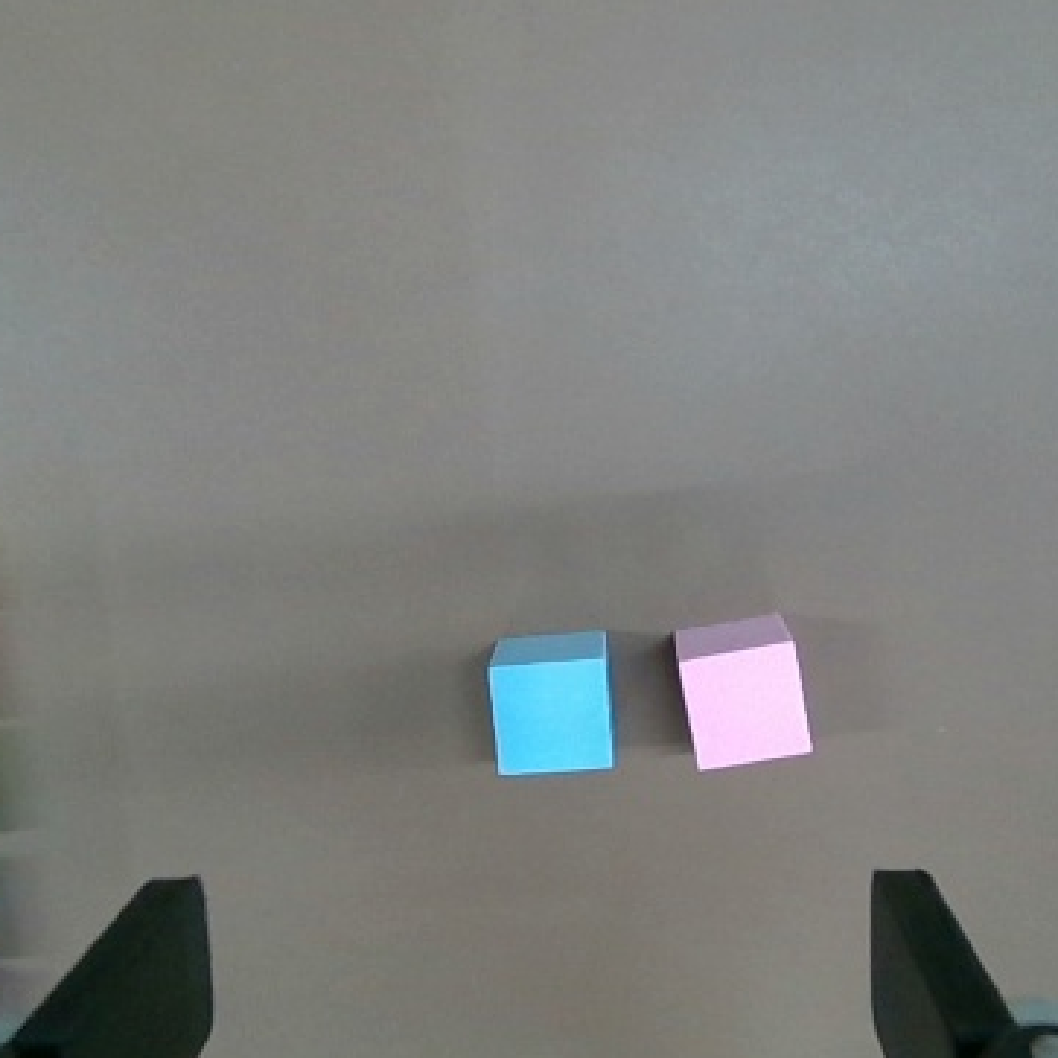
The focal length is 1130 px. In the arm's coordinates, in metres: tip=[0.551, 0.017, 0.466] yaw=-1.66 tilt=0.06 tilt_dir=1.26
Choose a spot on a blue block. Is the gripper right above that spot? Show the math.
Blue block: at (555, 724)
Where the gripper would land: (639, 503)
Gap right in the picture ~ -0.043 m
Gap up in the picture ~ -0.110 m
Picture right, in the arm's axes = (cos(yaw), sin(yaw)) = (cos(-1.66), sin(-1.66)) = (-0.089, -0.996)
Picture up, in the arm's axes = (-sin(yaw), cos(yaw)) = (0.996, -0.089)
Move = gap right * picture right + gap up * picture up = -0.043 * (-0.089, -0.996) + (-0.110) * (0.996, -0.089) = (-0.106, 0.053) m
Goal = tip + move = (0.551, 0.017) + (-0.106, 0.053) = (0.445, 0.070) m
Distance to move = sqrt((-0.106)**2 + 0.053**2) = 0.119 m
Lined up (within 0.02 m)? 0.119 >= 0.02, so no
